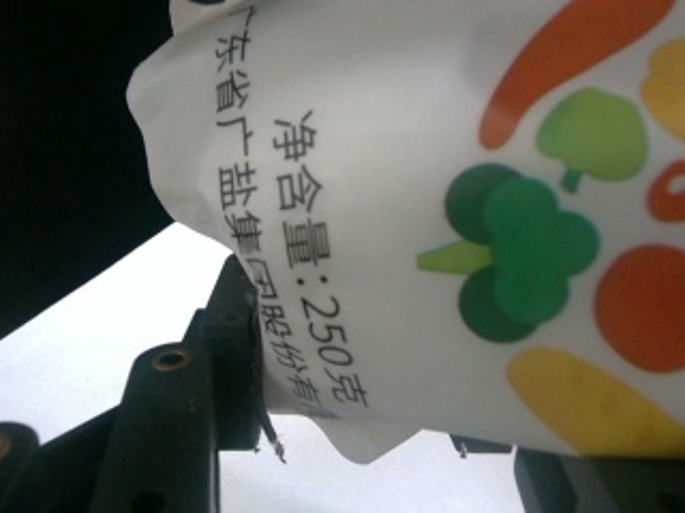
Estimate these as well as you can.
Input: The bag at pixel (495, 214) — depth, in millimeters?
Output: The depth is 56mm.
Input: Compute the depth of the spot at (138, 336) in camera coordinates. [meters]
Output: About 0.300m from the camera.
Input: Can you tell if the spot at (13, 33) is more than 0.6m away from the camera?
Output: Yes.
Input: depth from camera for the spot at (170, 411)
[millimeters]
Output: I'd say 62mm.
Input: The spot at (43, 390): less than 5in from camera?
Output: No.
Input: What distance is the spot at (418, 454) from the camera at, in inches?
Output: I'd say 7.4in.
